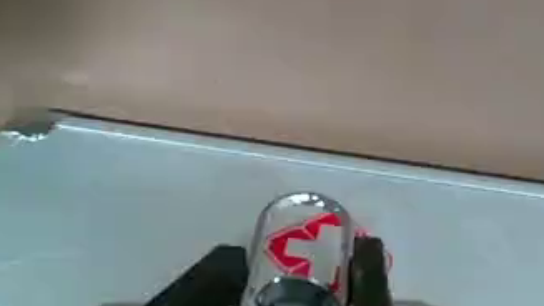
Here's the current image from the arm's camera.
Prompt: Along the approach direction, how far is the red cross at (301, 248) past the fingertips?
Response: 0.6 cm

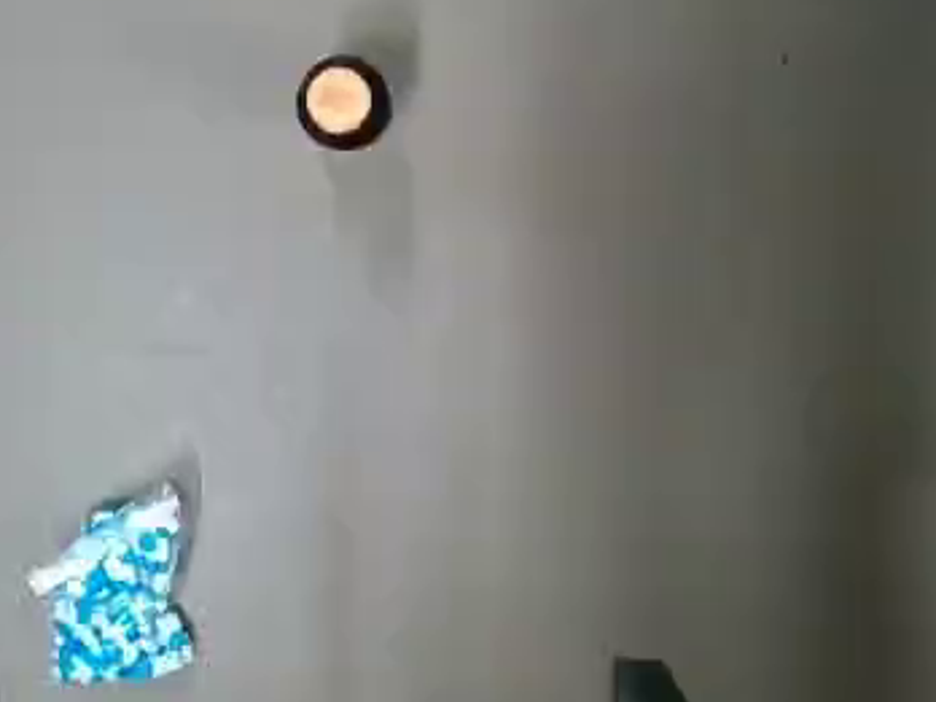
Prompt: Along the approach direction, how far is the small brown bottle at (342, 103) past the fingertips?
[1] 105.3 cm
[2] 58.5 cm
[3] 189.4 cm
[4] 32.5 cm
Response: [4] 32.5 cm

